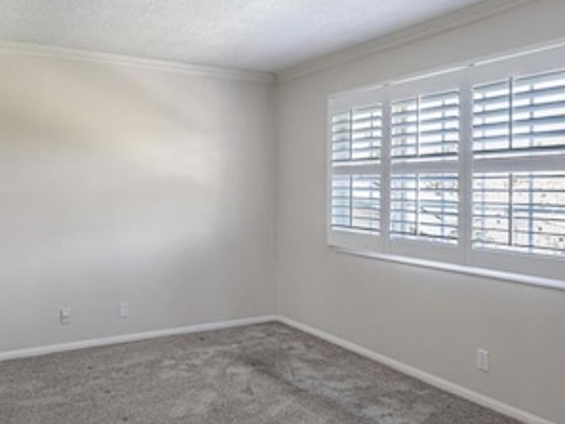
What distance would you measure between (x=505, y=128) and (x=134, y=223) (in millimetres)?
2873

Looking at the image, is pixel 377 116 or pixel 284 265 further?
pixel 284 265

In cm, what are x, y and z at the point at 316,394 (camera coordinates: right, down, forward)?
(18, 118, 341)

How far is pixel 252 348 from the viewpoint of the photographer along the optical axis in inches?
167

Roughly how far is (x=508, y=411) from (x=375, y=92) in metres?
2.33

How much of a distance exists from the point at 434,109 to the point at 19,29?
3.00 metres

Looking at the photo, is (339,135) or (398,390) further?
(339,135)

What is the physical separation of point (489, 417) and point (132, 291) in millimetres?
2737

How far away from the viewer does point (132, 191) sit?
13.9ft

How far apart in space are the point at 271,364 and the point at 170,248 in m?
1.37

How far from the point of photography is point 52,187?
12.5ft

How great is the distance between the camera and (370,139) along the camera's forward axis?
4.14 meters

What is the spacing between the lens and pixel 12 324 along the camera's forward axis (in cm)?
364

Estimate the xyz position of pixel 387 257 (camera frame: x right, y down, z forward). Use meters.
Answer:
(0.74, 0.33, 4.03)

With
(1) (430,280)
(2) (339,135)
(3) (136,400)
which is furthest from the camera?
(2) (339,135)

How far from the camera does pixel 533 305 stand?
3207mm

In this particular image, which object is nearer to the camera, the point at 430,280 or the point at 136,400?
the point at 136,400

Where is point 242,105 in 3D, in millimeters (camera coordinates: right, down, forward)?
(-435, -1070, 4898)

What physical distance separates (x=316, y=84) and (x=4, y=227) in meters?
2.99

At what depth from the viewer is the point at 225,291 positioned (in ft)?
15.9

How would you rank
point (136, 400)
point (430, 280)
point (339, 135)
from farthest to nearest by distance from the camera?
point (339, 135) > point (430, 280) > point (136, 400)

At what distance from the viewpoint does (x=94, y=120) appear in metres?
3.98

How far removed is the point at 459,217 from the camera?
11.7 ft
